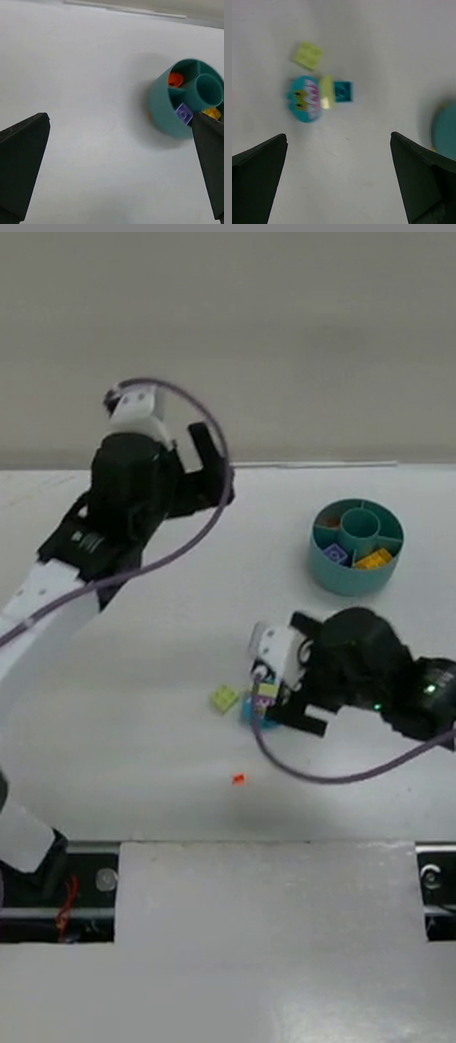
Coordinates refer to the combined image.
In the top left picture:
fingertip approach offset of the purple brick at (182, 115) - 16.2 centimetres
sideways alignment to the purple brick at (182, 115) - right by 10.5 centimetres
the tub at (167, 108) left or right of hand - right
